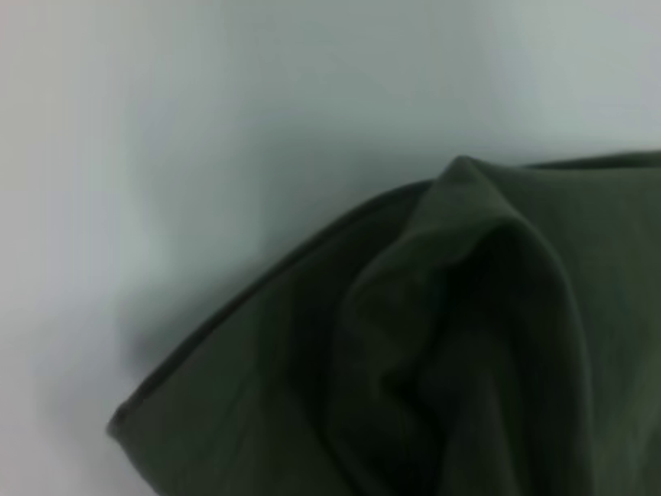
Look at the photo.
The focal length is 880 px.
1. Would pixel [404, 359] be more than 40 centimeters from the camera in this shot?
no
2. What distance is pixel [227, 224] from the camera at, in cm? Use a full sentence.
In camera coordinates, pixel [227, 224] has a depth of 20 centimeters.
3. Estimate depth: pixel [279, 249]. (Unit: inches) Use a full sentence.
Along the camera's viewing axis, pixel [279, 249] is 8 inches out.
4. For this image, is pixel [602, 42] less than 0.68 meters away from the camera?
yes
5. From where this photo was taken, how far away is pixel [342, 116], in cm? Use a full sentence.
Pixel [342, 116] lies at roughly 22 centimeters from the camera.
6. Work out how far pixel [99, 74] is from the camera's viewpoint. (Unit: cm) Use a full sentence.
Pixel [99, 74] has a depth from the camera of 19 centimeters.
